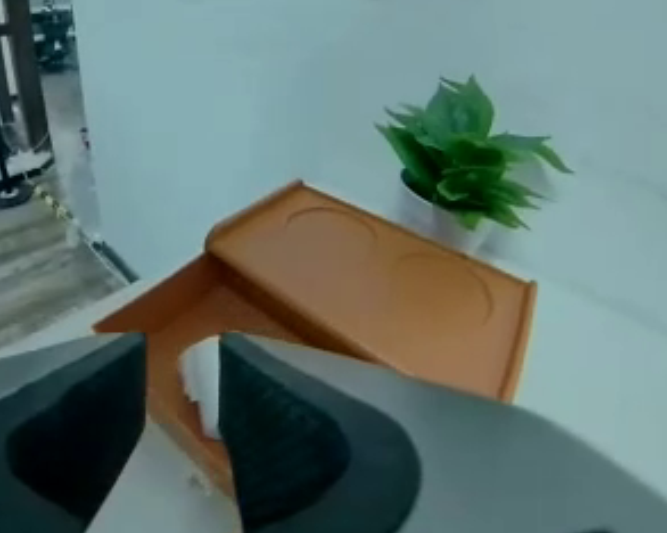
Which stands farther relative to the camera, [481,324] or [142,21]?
[142,21]

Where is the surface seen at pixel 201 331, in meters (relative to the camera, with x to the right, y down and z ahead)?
(-0.109, 0.061, 0.292)

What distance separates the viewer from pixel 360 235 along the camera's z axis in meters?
0.330

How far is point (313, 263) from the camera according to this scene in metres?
0.295

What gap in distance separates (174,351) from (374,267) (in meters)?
0.179

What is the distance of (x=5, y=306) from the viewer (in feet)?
3.158

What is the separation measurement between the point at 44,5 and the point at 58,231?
173.52 inches

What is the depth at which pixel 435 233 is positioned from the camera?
0.350m

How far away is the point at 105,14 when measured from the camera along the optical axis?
59.6 centimetres

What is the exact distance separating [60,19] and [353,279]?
568.1 cm

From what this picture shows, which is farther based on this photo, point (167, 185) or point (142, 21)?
point (167, 185)

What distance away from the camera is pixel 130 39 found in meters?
0.598

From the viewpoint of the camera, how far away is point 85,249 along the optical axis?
130.9 centimetres

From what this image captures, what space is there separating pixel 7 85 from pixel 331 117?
8.862 ft

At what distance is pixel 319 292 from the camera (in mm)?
273

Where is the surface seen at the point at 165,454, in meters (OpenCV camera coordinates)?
(-0.102, 0.137, 0.217)

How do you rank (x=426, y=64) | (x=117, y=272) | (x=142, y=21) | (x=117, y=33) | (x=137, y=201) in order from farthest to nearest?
(x=117, y=272), (x=137, y=201), (x=117, y=33), (x=142, y=21), (x=426, y=64)

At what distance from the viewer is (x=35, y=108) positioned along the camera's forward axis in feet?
4.719

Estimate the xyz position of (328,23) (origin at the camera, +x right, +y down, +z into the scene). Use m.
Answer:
(0.018, -0.317, 0.403)

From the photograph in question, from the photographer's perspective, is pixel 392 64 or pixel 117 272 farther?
pixel 117 272

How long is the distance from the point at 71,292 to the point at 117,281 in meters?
0.198

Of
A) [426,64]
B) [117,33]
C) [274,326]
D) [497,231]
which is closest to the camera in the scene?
[274,326]

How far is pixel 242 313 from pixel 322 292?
85 mm
